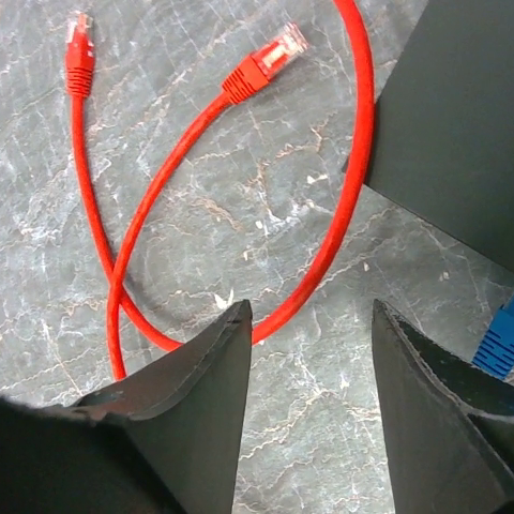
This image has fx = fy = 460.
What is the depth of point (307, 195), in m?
0.191
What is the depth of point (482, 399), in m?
0.073
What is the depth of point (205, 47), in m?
0.215
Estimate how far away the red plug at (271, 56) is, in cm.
18.9
